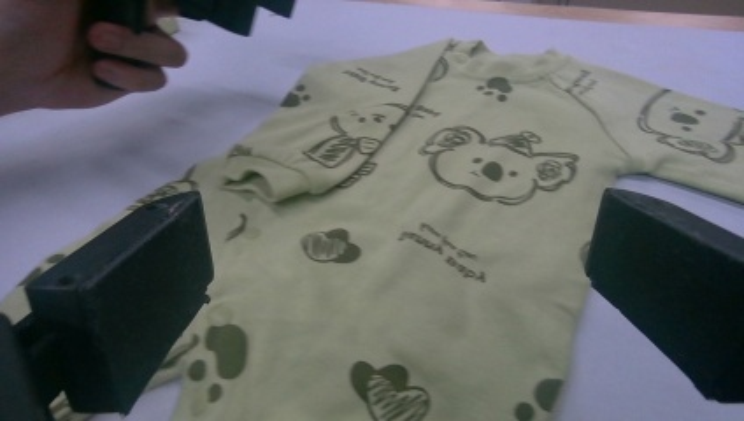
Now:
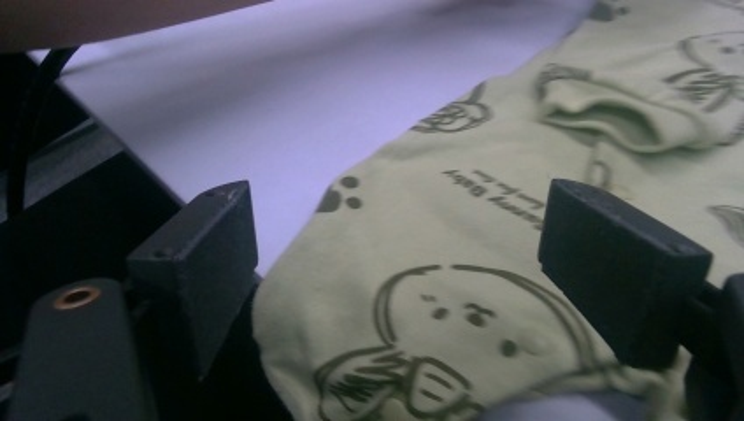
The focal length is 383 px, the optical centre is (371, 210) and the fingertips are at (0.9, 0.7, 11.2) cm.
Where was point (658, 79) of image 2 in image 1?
[305, 147]
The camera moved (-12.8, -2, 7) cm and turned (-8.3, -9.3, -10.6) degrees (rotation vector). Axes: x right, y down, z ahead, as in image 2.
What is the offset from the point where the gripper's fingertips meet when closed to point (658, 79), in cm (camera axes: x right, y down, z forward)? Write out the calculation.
In image 1: (305, 147)
Lens distortion: small
With the camera's turn undone = (305, 147) rotated by (8.3, 9.3, 10.6) degrees = (384, 84)
Parallax in x = 384 - 658 = -274 px
Pixels from centre = 384 - 371 = 13 px
Depth = (focal length * move right - pixels from centre * move ahead) / parallax = (383 * (-12.8) - 13 * 7) / (-274) = (-4902.4 - 91) / (-274) = -4993.4 / (-274) = 18.2 cm
Right of the camera: about 13.8 cm
Down from the camera: about -6.3 cm
Offset = (right, down, depth) - fingertips = (13.8, -6.3, 18.2) - (0.9, 0.7, 11.2) = (12.9, -7.0, 7.0) cm
Between the fingers? no
